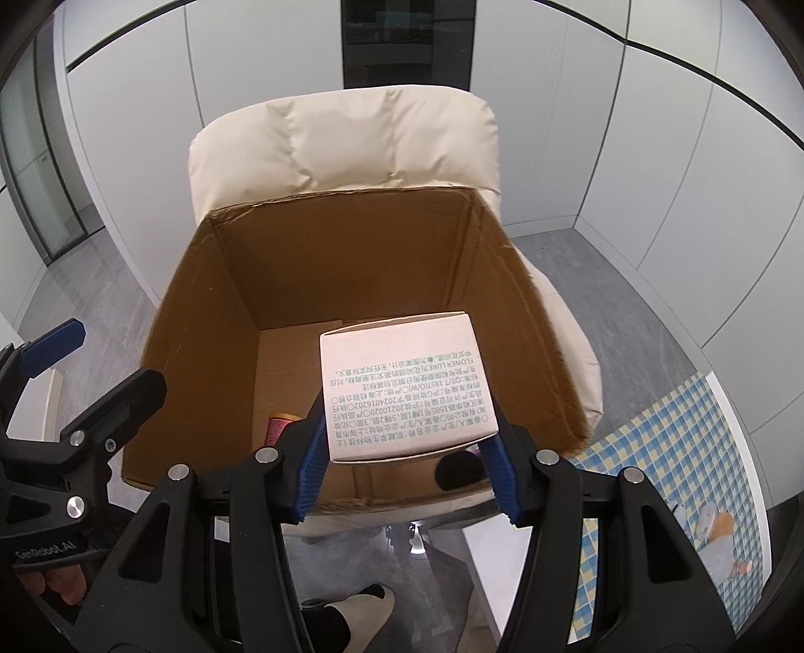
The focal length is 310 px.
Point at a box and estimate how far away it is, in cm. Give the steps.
Position in the image: (406, 386)
Edges: (324, 399), (485, 377)
Size in the image = √((485 − 324)² + (399 − 377)²) = 162 px
True size ≈ 5.0 cm
Distance from the camera = focal length × true size / size in the image = 310 × 5.0 / 162 = 9.6 cm
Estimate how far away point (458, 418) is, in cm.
8.8
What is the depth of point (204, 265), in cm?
27.2
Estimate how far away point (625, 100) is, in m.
0.791
